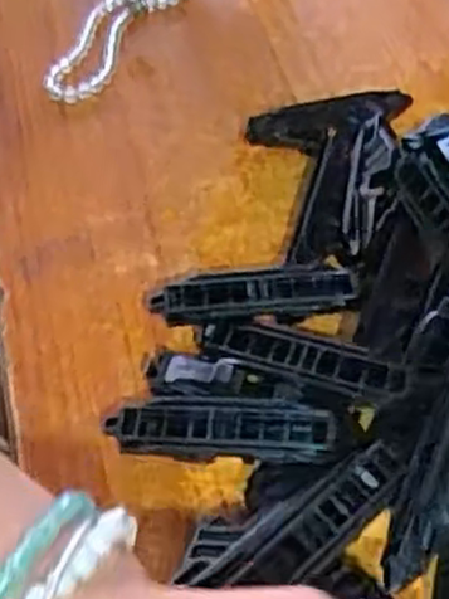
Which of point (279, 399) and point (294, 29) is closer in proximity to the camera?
point (279, 399)

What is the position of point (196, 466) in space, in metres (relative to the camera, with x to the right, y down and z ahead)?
(-0.010, 0.057, 0.343)

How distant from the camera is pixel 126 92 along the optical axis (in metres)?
0.44

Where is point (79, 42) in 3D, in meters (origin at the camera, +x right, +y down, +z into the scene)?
(-0.073, -0.129, 0.454)

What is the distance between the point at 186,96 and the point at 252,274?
119 mm

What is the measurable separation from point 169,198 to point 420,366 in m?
0.13

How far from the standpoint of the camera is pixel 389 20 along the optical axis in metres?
0.49

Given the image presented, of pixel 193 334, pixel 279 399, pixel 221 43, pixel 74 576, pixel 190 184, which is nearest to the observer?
pixel 74 576

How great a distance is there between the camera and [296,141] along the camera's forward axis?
1.397ft

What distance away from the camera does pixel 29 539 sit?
25.8 cm

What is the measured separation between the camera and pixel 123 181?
41.0 centimetres

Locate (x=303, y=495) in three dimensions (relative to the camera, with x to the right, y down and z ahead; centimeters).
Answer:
(2.6, 6.3, 32.5)

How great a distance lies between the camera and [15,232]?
1.281 ft

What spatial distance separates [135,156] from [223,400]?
133 millimetres

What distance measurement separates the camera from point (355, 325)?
0.37 metres

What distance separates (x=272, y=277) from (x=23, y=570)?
0.507ft

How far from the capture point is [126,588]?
0.26 meters

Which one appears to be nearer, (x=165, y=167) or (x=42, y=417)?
(x=42, y=417)

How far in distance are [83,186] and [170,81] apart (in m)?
0.08

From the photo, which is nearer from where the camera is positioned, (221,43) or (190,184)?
(190,184)

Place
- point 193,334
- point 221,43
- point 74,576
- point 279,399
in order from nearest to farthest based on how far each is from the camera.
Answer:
1. point 74,576
2. point 279,399
3. point 193,334
4. point 221,43

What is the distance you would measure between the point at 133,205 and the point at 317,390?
0.390 feet

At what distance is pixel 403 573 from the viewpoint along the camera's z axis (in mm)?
295
